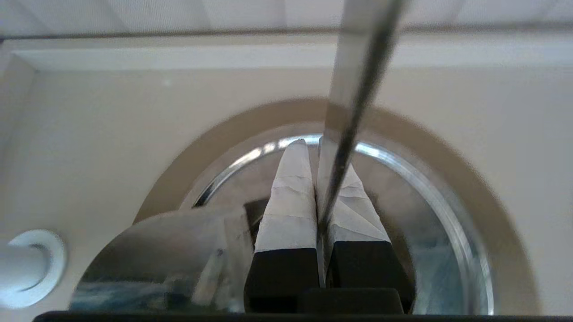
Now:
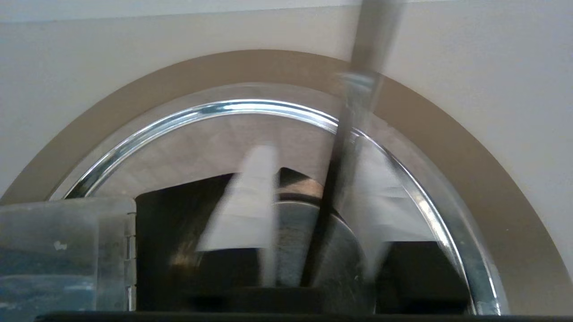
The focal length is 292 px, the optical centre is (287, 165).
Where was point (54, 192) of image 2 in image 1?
[183, 201]
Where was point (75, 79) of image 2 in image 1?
[176, 119]
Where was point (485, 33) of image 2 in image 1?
[467, 93]
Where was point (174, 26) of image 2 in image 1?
[248, 79]
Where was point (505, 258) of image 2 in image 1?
[486, 233]
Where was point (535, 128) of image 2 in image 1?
[499, 155]
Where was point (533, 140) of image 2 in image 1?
[499, 162]
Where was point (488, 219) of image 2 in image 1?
[475, 211]
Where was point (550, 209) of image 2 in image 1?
[510, 204]
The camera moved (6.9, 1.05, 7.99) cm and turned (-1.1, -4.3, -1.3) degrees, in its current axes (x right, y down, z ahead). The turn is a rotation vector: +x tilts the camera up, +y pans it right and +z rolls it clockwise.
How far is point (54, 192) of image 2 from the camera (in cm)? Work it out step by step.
Same point in image 1: (183, 201)
Lens distortion: small
Corrected for the turn = (183, 201) rotated by (1.1, 4.3, 1.3) degrees = (207, 192)
Shift in x = 207 - 54 = 153 px
Pixels from centre = 207 - 287 = -80 px
Depth = (focal length * move right - pixels from centre * move ahead) / shift = (292 * 6.9 - (-80) * 7.99) / 153 = (2014.8 - (-639.2)) / 153 = 2654 / 153 = 17.3 cm
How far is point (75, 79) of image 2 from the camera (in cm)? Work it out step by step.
Same point in image 1: (176, 119)
Lens distortion: small
Corrected for the turn = (176, 119) rotated by (1.1, 4.3, 1.3) degrees = (201, 112)
Shift in x = 201 - 75 = 126 px
Pixels from centre = 201 - 287 = -86 px
Depth = (focal length * move right - pixels from centre * move ahead) / shift = (292 * 6.9 - (-86) * 7.99) / 126 = (2014.8 - (-687.14)) / 126 = 2701.94 / 126 = 21.4 cm
